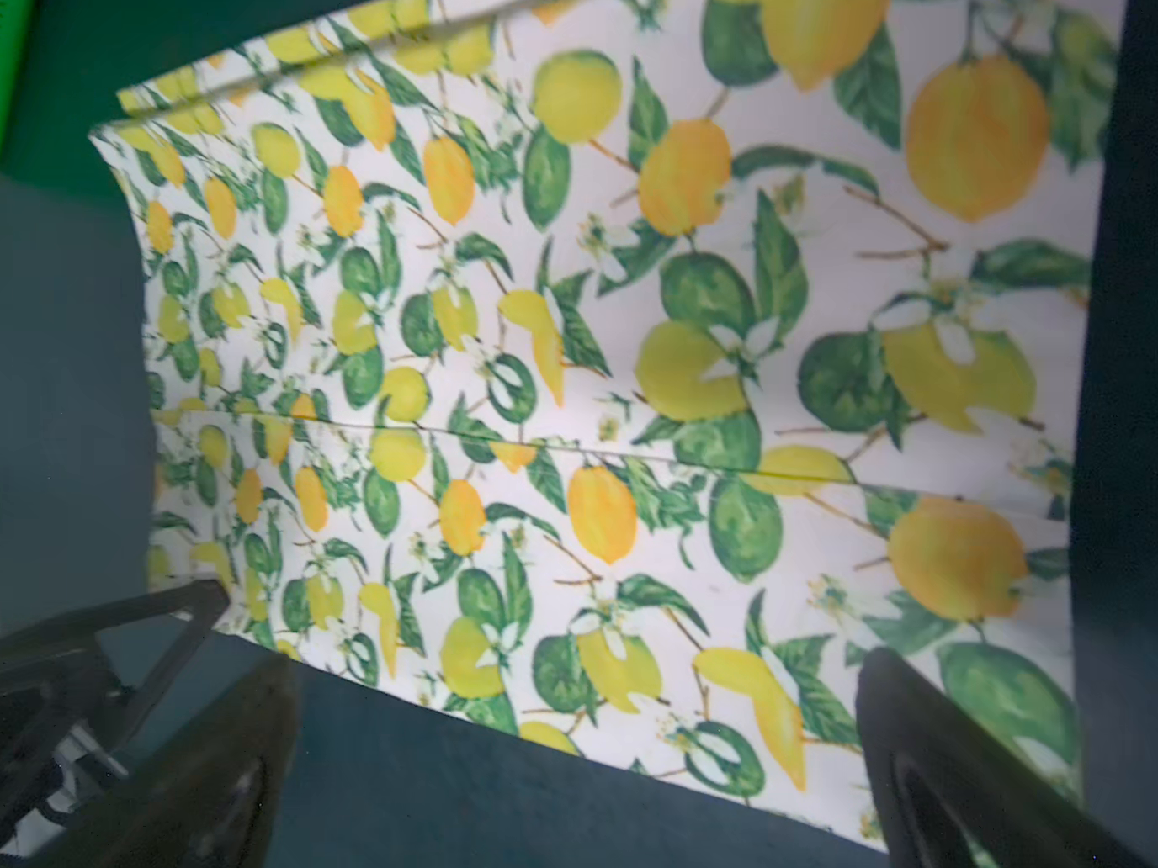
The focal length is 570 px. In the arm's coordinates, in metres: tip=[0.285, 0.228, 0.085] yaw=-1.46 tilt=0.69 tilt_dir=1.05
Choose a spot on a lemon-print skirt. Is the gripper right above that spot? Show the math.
Lemon-print skirt: pixel (616, 239)
Where the gripper would land: (701, 547)
Offset right in the picture ≈ -0.023 m
Offset up in the picture ≈ 0.076 m
Picture right, in the arm's axes = (cos(yaw), sin(yaw)) = (cos(-1.46), sin(-1.46)) = (0.111, -0.994)
Picture up, in the arm's axes = (-sin(yaw), cos(yaw)) = (0.994, 0.111)
Move = offset right · picture right + offset up · picture up = -0.023 · (0.111, -0.994) + 0.076 · (0.994, 0.111) = (0.073, 0.031) m
Goal = tip + move = (0.285, 0.228) + (0.073, 0.031) = (0.358, 0.259) m
Distance to move = √(0.073² + 0.031²) = 0.079 m
Lined up (within 0.02 m)? 0.079 ≥ 0.02, so no
